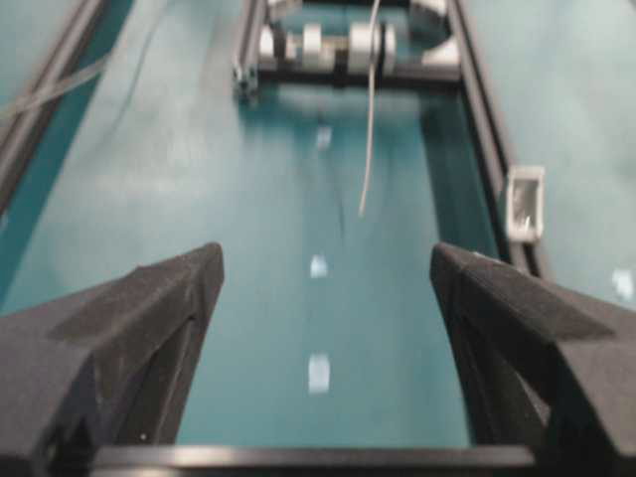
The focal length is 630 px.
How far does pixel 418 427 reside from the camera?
0.30 metres

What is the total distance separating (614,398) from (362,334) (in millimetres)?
256

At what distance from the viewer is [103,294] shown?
0.403 ft

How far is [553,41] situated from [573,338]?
542 mm

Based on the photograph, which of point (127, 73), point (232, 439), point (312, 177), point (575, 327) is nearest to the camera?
point (575, 327)

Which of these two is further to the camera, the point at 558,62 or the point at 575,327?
the point at 558,62

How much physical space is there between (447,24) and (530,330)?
499mm

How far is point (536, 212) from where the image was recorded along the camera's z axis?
34.5 centimetres

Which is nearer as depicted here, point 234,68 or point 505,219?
point 505,219

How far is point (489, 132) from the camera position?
16.27 inches

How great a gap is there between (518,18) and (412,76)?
190mm

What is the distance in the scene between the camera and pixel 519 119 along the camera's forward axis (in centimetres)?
48.3

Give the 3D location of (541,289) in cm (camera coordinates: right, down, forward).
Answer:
(4.4, 1.0, 11.9)

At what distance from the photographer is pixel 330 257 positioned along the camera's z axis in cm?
37.9

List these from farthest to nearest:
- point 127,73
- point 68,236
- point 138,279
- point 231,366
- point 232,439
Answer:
point 127,73 > point 68,236 > point 231,366 > point 232,439 > point 138,279

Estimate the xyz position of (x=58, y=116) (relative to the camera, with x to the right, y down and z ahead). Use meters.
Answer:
(-0.181, -0.085, 0.458)

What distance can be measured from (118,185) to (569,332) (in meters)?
0.36

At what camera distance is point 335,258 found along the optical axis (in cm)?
37.8

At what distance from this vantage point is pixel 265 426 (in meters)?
0.30

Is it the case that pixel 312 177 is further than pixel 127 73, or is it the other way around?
pixel 127 73

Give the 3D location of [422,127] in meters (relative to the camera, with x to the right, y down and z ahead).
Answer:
(0.086, -0.079, 0.471)

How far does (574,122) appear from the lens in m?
0.48

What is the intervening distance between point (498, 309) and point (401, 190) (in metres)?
0.31
